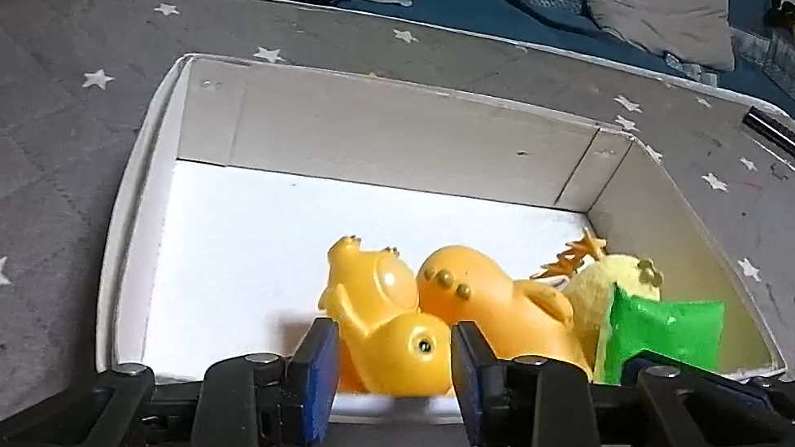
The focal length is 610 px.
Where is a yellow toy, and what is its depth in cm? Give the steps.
Location: (520, 318)
Edge pixels: (420, 270), (580, 348)
Apparent span = √((580 − 420)² + (348 − 270)²) = 178 px
Real span ≈ 7.8 cm
Depth = focal length × real span ÷ apparent span = 610 × 7.8 ÷ 178 = 26.7 cm
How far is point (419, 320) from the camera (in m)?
0.210
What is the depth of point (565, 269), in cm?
30.8
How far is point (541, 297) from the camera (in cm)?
25.0
